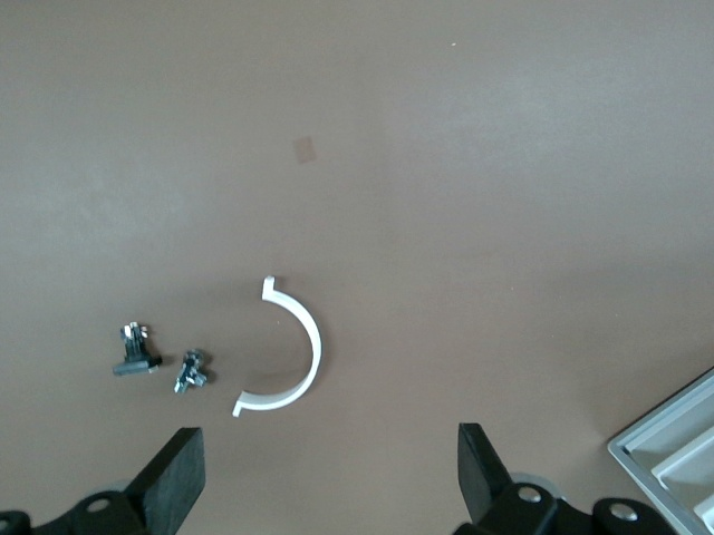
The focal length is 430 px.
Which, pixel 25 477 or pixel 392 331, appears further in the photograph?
pixel 25 477

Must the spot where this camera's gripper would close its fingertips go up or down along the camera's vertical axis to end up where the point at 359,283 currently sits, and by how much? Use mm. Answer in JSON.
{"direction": "up", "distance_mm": 48}

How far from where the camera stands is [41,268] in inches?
22.41

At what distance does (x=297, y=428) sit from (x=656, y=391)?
485 mm

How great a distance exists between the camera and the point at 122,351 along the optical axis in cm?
58.6

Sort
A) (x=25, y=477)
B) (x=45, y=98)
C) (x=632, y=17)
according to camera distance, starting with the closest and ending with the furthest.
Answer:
(x=632, y=17) < (x=45, y=98) < (x=25, y=477)

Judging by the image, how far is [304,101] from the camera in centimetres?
52.1

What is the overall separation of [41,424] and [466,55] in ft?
2.474

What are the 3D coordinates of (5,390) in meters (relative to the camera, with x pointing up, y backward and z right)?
(-0.166, -0.603, -0.499)

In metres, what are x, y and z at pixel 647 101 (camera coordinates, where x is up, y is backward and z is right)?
(0.202, -0.506, 0.339)

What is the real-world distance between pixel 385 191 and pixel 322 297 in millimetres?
157

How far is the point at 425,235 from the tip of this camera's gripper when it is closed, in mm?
405

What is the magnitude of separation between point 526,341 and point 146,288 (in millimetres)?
504

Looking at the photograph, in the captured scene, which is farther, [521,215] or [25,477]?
[25,477]

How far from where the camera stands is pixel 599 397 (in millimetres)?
574

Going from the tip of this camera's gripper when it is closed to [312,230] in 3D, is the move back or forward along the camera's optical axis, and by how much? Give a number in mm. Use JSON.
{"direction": "forward", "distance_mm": 384}

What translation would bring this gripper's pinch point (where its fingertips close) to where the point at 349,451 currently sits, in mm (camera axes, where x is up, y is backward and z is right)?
(-188, -437, -5)

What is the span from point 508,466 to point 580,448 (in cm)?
10.1

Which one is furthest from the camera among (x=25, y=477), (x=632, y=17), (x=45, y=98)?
(x=25, y=477)

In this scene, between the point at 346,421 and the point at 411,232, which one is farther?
the point at 346,421

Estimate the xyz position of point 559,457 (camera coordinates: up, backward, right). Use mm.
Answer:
(-255, -591, 274)

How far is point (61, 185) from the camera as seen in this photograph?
0.549 m

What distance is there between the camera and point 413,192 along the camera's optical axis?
535 mm

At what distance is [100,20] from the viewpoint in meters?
0.512

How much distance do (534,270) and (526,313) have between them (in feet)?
0.189

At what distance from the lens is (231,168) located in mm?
538

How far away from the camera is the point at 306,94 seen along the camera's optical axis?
51.9cm
